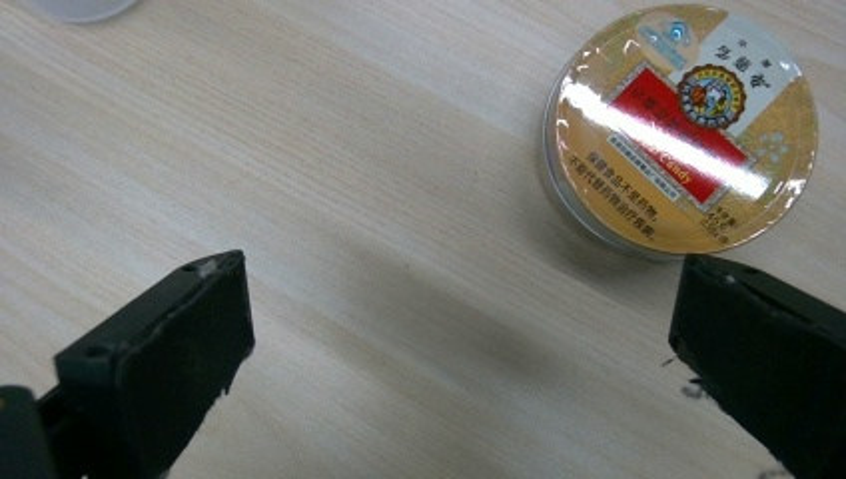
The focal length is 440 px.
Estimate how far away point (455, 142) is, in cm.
14.4
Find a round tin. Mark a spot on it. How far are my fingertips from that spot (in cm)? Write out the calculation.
Where the fingertips would meet: pixel (456, 264), depth: about 11.2 cm
Round tin: pixel (679, 122), depth: about 11.8 cm
Forward = object depth - fingertip depth = 11.8 - 11.2 = 0.6 cm
Right of the fingertips: about 6.1 cm
Down from the fingertips: about -3.8 cm
Total distance = sqrt(forward^2 + right^2 + down^2) = sqrt(0.6^2 + 6.1^2 + (-3.8)^2) = 7.2 cm
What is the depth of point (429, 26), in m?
0.147
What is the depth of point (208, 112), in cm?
14.8
